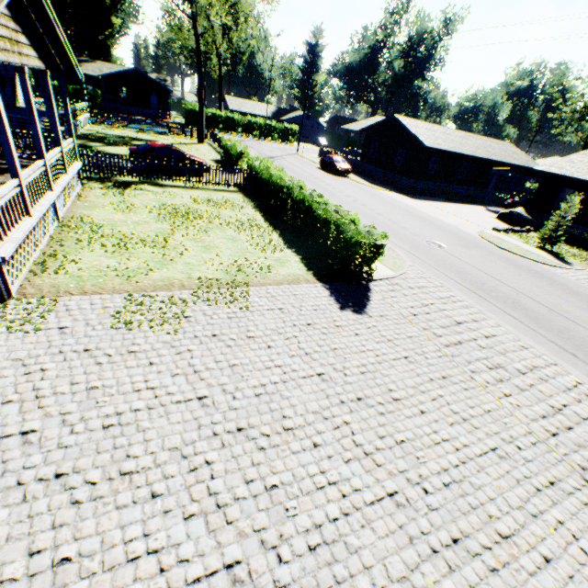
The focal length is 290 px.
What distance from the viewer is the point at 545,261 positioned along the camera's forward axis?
1717 cm

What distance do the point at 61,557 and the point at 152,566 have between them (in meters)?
1.02

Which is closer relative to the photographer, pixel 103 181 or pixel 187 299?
pixel 187 299

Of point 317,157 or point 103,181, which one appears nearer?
point 103,181

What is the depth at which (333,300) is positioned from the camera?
364 inches

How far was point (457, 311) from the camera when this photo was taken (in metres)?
9.97

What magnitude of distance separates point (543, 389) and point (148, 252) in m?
11.9

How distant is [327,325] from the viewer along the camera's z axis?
8.05m

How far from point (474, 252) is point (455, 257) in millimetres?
2444

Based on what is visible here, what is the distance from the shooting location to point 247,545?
3.72 meters

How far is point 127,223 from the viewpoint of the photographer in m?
11.4

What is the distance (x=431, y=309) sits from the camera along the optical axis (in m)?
9.80

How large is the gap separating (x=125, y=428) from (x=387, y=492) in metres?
4.25

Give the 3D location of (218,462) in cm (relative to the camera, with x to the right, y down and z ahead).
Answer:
(-116, 258, 450)

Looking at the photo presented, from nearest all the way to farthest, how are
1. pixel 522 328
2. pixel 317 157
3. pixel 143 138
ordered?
pixel 522 328 < pixel 143 138 < pixel 317 157

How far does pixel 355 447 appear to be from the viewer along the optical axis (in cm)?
511

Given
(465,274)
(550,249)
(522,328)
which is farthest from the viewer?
(550,249)

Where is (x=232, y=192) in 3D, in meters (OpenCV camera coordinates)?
(-3.79, -6.30, 18.25)

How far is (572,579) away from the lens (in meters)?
4.03

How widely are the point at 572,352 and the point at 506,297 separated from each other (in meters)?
3.22

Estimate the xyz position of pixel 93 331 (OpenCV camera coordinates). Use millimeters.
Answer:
(-4332, 803, 6344)

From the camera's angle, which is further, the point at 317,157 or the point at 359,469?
the point at 317,157

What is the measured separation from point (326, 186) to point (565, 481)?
24.2 m
